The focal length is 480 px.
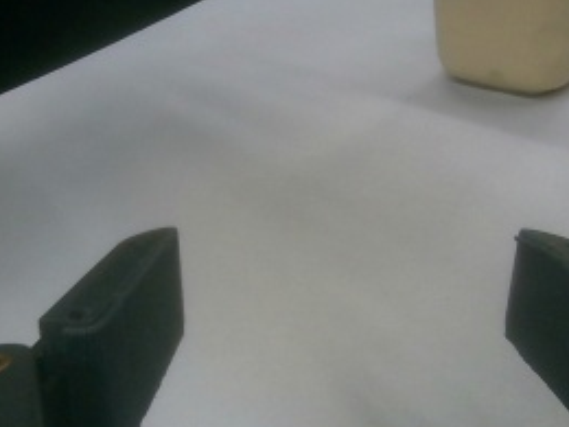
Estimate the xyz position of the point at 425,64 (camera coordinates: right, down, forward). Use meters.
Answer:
(0.098, -0.103, 0.327)

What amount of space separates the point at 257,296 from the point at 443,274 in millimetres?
79

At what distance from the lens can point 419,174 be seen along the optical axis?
242mm

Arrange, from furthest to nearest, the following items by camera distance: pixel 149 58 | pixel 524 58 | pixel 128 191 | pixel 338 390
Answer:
pixel 149 58, pixel 128 191, pixel 524 58, pixel 338 390

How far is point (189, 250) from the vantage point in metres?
0.242

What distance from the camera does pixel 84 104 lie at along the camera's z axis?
1.364ft

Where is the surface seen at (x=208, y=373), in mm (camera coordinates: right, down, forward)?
(-29, 62, 184)

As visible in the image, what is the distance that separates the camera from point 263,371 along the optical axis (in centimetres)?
17.9

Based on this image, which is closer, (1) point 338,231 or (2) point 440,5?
(1) point 338,231

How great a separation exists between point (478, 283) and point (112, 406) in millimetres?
153

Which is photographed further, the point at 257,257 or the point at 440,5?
the point at 440,5

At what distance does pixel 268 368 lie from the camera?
17.9 cm

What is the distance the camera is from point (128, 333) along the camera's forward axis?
0.074 meters

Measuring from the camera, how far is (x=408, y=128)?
0.903 ft

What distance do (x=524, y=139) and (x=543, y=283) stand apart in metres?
0.182

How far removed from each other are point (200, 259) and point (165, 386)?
2.65 inches

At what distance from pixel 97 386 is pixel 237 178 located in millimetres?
216

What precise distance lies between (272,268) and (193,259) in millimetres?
43

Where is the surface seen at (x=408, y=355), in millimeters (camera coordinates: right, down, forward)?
(45, 51, 169)

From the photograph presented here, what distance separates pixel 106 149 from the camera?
0.345m

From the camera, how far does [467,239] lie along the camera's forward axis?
202 mm

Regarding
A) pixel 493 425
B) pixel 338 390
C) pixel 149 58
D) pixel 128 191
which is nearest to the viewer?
pixel 493 425

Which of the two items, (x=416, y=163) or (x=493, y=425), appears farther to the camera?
(x=416, y=163)
